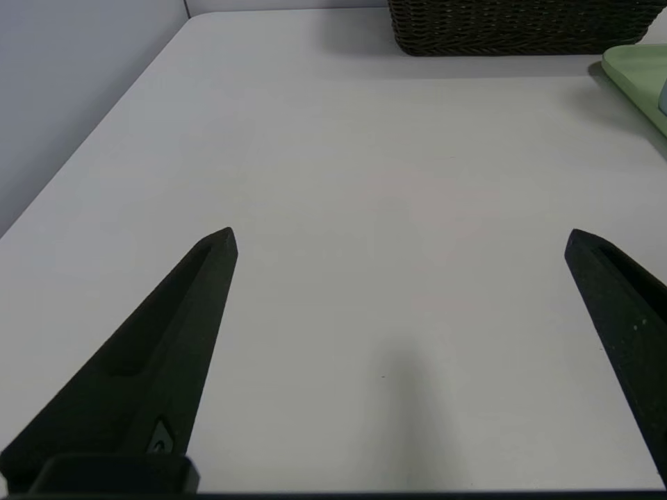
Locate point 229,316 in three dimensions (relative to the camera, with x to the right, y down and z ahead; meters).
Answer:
(-0.051, 0.033, 0.227)

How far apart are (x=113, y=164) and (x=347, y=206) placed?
182 millimetres

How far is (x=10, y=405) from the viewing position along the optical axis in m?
0.203

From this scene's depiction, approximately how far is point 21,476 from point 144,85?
17.18 inches

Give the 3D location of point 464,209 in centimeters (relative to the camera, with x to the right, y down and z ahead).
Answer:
(8.0, -2.5, 26.9)

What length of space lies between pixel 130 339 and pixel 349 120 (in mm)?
302

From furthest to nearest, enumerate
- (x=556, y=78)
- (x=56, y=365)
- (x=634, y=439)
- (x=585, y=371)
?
(x=556, y=78), (x=56, y=365), (x=585, y=371), (x=634, y=439)

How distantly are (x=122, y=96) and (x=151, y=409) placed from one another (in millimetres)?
446

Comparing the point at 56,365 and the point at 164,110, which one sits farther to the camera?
the point at 164,110

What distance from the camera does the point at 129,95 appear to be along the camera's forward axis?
0.421 metres

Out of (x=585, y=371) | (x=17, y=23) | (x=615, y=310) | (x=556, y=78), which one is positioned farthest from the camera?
(x=556, y=78)

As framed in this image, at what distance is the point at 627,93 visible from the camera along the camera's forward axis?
1.134 feet

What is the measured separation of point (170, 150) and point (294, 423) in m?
0.242

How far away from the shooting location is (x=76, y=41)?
0.384m

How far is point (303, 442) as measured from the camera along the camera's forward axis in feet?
0.585

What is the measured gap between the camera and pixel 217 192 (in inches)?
11.90

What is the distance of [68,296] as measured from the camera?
0.247 m

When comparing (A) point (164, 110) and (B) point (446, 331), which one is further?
(A) point (164, 110)

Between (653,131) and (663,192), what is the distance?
0.078 meters

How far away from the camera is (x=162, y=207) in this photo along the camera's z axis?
296mm

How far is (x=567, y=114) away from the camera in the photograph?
13.40 inches

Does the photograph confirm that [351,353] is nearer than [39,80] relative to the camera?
Yes

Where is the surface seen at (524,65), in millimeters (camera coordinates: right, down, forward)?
(180, -173, 407)
